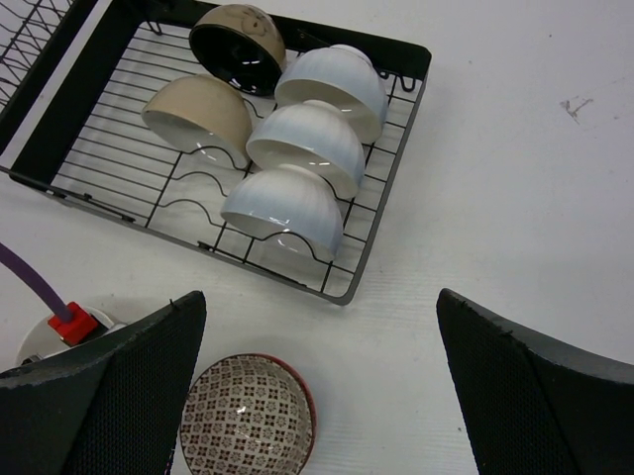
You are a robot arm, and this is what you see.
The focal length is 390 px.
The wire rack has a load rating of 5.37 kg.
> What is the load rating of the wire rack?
The wire rack's load rating is 5.37 kg.
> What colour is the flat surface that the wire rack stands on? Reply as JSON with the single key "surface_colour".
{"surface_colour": "white"}
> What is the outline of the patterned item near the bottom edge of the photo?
Round
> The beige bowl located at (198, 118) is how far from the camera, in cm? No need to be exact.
The depth is 36 cm.
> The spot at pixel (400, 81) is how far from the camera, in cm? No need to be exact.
Close to 47 cm.
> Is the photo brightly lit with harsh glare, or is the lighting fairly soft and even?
The lighting is fairly soft and even.
